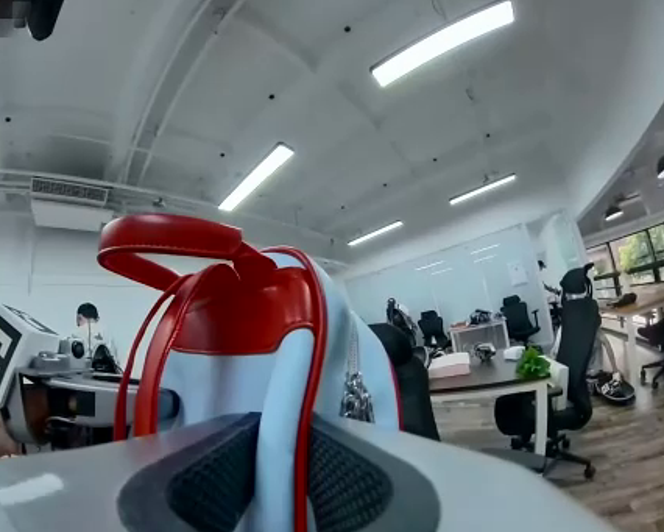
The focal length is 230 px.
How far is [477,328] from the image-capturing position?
418.0 cm

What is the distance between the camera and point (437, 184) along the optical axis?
502.3 cm

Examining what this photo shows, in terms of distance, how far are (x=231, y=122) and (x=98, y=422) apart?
3237 millimetres

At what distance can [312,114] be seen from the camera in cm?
282.6

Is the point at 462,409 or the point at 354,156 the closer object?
the point at 462,409

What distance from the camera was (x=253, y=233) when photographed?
14.561ft

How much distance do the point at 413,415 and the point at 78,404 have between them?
933 millimetres

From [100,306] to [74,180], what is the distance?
71.49 inches

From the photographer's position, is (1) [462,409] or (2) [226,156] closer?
(1) [462,409]

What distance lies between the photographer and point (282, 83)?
7.455 ft

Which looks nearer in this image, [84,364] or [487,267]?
[84,364]

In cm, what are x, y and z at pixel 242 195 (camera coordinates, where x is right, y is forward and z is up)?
(-102.5, 261.8, 85.3)

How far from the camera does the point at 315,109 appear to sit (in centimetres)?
277.7

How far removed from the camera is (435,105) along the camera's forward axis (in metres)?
3.10

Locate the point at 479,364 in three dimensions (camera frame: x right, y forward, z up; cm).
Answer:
(96.7, 136.4, -59.0)

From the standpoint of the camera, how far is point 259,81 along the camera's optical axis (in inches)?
85.14

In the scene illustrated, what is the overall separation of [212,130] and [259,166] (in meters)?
1.03

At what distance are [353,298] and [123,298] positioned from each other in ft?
17.13

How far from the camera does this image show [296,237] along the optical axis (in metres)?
5.28

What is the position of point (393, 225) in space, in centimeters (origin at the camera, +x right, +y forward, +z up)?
(122.0, 474.0, 80.4)

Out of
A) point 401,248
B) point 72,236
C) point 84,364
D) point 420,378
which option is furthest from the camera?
point 401,248

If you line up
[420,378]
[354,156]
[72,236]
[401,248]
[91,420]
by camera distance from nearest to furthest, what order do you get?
[91,420] < [420,378] < [72,236] < [354,156] < [401,248]

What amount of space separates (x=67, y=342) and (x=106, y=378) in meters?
0.05
